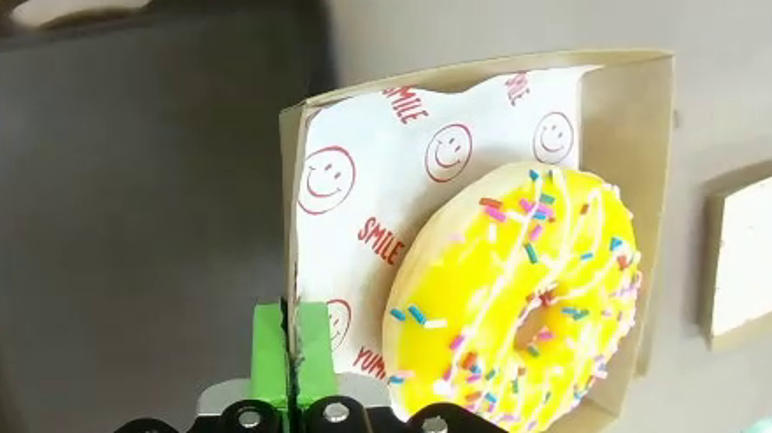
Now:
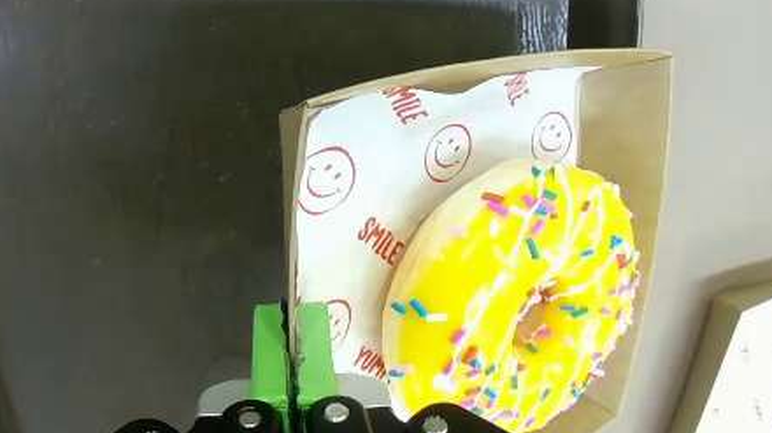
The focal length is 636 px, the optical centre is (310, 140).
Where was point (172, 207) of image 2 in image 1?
[75, 197]
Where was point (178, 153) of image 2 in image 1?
[74, 162]
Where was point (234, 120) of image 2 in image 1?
[103, 139]
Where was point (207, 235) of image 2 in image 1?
[98, 213]
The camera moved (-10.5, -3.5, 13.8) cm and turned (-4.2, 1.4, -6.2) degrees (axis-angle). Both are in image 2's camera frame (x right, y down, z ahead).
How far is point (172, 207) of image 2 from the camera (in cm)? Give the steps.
Same point in image 1: (75, 197)
Lens distortion: too large to triangulate
Estimated depth ≈ 24.1 cm
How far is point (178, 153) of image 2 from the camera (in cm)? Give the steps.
Same point in image 1: (74, 162)
Lens distortion: too large to triangulate
Estimated depth ≈ 23.5 cm
